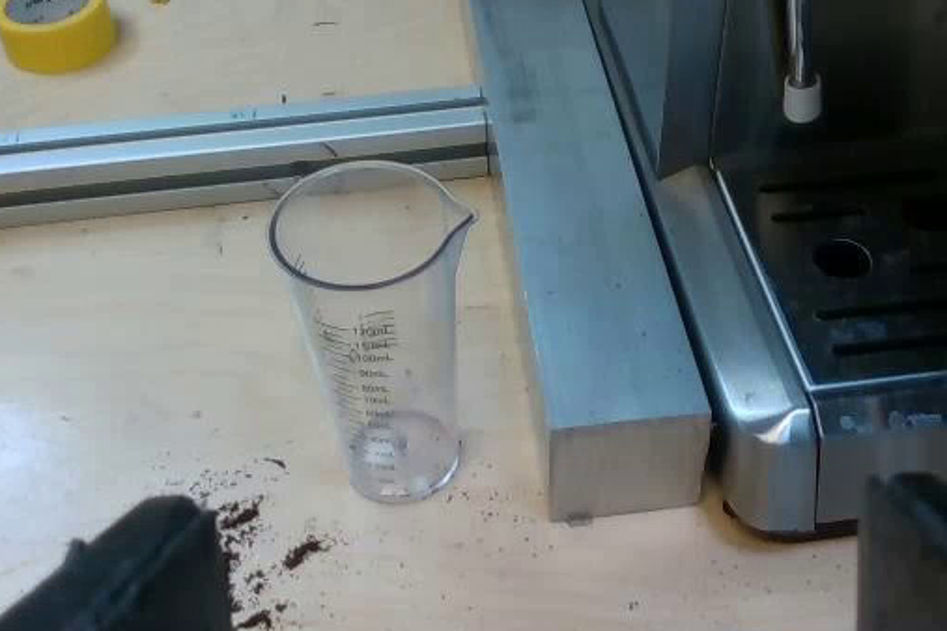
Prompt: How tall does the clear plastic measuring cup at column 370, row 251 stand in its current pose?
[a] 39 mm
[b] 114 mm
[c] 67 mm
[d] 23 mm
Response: b

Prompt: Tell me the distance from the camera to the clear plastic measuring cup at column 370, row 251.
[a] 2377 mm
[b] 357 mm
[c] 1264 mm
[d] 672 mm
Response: b

